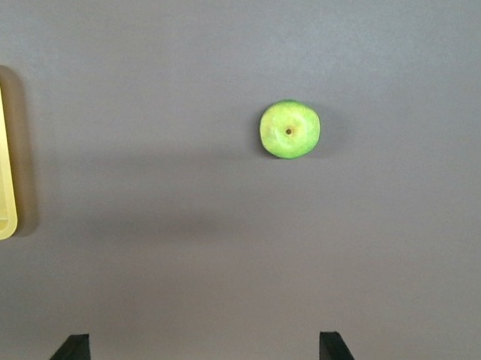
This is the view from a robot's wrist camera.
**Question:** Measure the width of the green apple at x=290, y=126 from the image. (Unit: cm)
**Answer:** The width of the green apple at x=290, y=126 is 7.6 centimetres.

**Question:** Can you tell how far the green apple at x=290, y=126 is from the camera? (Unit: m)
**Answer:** Relative to the camera, the green apple at x=290, y=126 sits at a depth of 0.495 metres.

